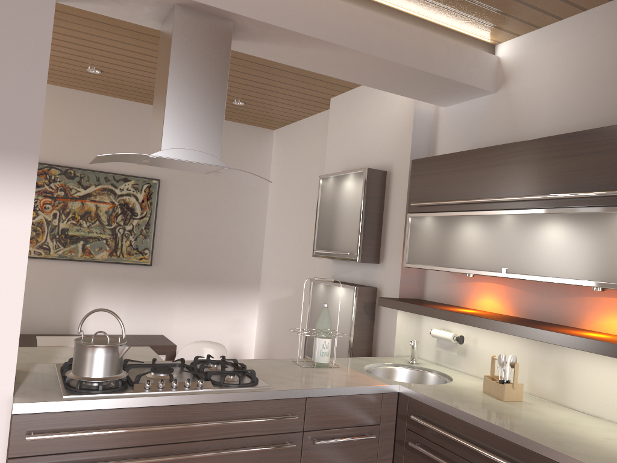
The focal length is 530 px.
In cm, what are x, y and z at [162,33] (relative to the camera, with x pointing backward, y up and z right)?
(-232, 86, -63)

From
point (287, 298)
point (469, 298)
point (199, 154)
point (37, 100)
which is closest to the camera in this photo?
point (37, 100)

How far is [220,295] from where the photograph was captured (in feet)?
17.2

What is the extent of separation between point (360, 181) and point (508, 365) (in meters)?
1.48

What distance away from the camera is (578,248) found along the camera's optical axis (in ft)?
6.69

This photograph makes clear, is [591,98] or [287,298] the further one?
[287,298]

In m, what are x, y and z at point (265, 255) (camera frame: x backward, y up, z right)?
(-5.39, -0.25, -0.43)

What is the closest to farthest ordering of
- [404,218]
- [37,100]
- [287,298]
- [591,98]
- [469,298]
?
[37,100]
[591,98]
[469,298]
[404,218]
[287,298]

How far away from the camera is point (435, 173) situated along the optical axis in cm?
278

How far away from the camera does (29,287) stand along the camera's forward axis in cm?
445

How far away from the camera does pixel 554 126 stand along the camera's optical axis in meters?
2.55

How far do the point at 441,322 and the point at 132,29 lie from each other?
2494 mm

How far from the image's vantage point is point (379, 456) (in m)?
2.45

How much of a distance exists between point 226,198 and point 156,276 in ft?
3.28

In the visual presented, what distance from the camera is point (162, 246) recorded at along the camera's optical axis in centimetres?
497

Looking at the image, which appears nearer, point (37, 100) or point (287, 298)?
point (37, 100)

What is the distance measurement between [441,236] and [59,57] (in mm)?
2946

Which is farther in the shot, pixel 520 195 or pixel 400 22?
pixel 400 22

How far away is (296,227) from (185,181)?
3.82 ft

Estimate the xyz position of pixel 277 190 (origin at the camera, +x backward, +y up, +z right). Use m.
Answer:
(-5.28, 0.41, -0.31)

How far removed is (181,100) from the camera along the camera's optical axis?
2157 mm

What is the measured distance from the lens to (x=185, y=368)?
2422 mm

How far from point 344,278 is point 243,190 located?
1.96 metres
